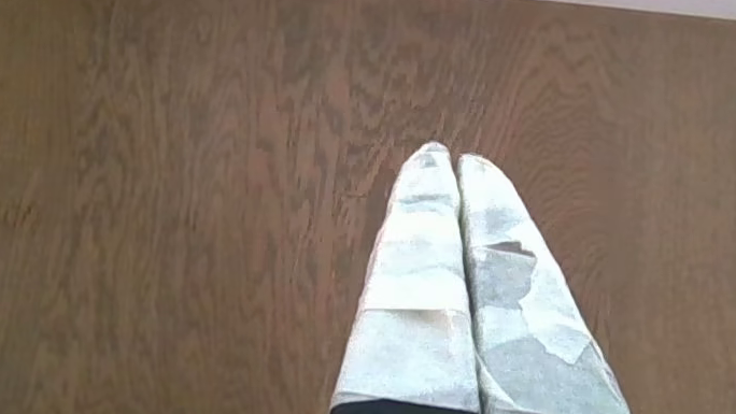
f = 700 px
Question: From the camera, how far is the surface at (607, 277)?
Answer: About 63.7 centimeters

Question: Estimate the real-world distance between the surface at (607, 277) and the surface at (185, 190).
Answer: About 40.2 centimeters

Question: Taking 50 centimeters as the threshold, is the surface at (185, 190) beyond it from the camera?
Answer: Yes

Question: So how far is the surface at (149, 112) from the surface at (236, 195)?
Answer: About 11.8 centimeters

